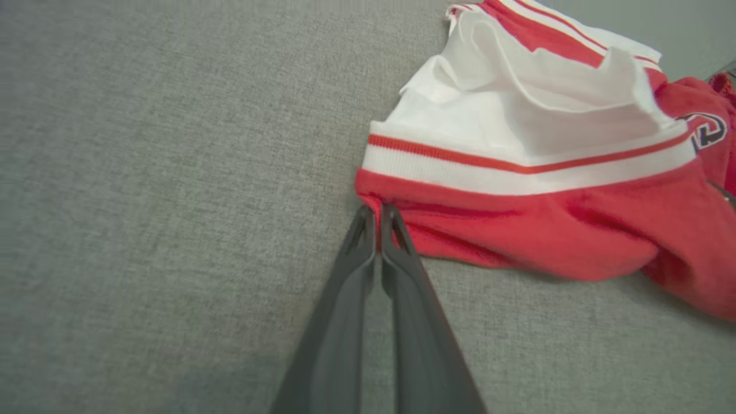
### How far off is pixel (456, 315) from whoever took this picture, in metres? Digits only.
0.102

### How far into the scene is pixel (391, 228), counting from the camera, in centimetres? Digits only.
9.2

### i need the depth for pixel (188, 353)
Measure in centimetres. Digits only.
7.8

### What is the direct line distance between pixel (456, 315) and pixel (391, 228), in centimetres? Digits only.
4.3

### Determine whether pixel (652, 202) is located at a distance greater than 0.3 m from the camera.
Nope

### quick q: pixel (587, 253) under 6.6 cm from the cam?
Nope

